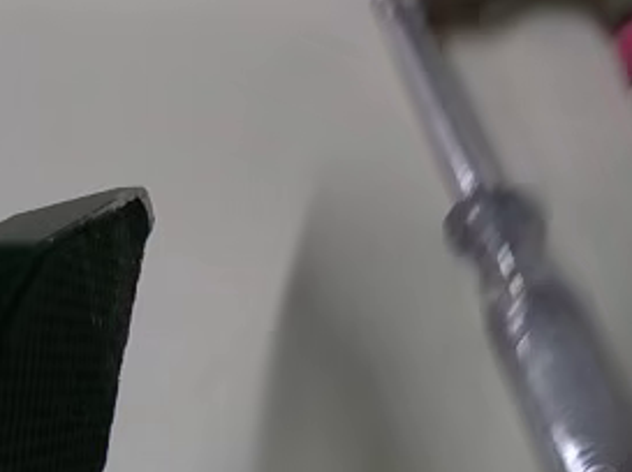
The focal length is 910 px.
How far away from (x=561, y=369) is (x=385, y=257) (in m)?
0.030

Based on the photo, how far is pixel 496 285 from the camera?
13.3cm

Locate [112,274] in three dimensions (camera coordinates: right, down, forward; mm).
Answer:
(-20, 4, 92)

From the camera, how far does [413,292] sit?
135 millimetres

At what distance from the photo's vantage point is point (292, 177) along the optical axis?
14.2 centimetres

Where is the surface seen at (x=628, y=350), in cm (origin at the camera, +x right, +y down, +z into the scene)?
(4.4, 1.6, 12.7)

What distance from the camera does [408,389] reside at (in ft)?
0.432

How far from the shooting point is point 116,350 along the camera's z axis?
0.095 m

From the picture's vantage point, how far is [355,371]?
5.24 inches

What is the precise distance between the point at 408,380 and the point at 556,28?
61 millimetres

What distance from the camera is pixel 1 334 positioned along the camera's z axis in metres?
0.067

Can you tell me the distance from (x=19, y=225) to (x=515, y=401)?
2.97 inches

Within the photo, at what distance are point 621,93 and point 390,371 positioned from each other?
0.056 m

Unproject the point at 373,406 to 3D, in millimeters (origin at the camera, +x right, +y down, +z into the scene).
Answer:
(8, 24, 131)

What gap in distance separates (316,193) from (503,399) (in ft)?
0.136

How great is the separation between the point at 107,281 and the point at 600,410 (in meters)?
0.070

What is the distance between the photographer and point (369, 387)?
0.434ft

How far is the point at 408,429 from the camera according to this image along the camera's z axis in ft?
0.427
